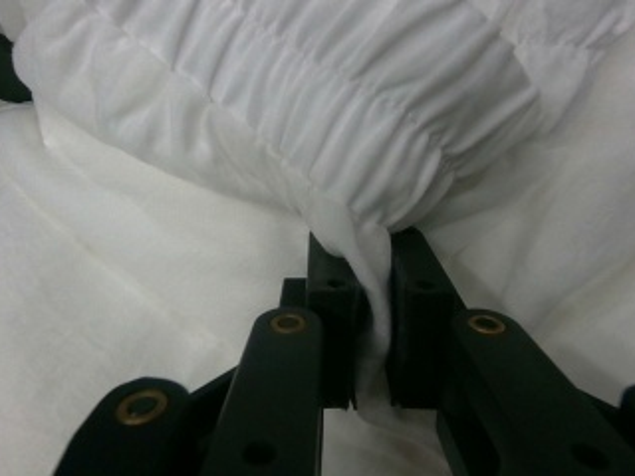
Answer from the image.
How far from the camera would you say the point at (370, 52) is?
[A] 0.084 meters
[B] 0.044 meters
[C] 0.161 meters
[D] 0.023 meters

[A] 0.084 meters

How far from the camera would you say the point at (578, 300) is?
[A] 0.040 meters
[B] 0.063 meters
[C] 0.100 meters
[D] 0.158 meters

[C] 0.100 meters

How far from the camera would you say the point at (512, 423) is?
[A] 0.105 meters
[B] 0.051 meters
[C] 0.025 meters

[B] 0.051 meters

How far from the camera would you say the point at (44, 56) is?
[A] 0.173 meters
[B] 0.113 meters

[B] 0.113 meters

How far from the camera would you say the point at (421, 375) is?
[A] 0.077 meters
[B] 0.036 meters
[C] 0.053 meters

[A] 0.077 meters

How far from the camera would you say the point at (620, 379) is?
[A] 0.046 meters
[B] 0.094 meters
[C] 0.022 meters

[B] 0.094 meters

